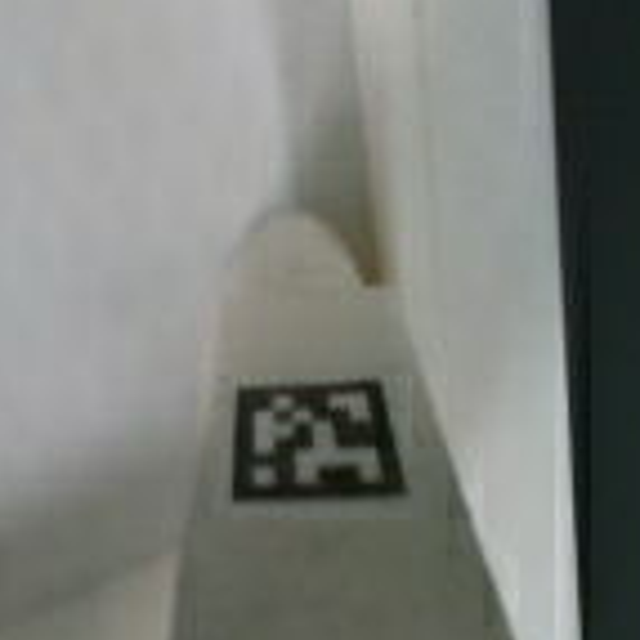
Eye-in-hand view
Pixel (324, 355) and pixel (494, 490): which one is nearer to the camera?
pixel (324, 355)
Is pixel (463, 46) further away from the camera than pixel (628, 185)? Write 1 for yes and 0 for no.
0
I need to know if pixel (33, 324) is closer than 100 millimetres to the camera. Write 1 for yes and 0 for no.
0
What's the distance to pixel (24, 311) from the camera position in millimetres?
141 millimetres
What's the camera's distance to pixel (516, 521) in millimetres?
133 millimetres
